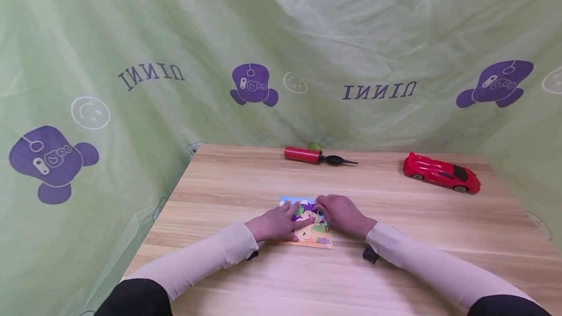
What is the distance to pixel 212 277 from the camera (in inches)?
19.02

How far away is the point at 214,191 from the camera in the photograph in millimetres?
643

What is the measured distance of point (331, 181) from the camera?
64.5cm

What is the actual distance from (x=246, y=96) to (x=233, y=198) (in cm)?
33.3

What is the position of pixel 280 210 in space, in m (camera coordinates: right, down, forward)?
(-0.002, 0.149, 0.528)

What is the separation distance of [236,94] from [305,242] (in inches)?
18.81

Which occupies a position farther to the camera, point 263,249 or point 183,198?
point 183,198

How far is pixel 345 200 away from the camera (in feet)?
1.600

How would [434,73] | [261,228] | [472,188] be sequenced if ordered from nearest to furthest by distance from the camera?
1. [261,228]
2. [434,73]
3. [472,188]

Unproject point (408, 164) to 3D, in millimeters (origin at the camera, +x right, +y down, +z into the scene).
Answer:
(387, 21, 626)

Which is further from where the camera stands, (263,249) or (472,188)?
(472,188)

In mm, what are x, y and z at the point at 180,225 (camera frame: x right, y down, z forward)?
(-277, 205, 559)

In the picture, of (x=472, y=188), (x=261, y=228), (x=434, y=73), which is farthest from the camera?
(x=472, y=188)

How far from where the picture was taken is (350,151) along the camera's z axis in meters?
0.729

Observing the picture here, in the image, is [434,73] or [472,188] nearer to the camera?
[434,73]

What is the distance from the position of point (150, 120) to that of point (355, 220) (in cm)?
62.7

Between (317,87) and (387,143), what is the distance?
0.333m

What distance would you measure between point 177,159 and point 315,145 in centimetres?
50.1

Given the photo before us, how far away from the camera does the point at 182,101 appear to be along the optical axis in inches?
25.11

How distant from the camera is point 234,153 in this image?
2.480ft

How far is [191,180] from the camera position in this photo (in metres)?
0.677

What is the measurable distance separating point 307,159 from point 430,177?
36.8 centimetres

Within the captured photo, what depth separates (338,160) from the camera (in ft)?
2.260
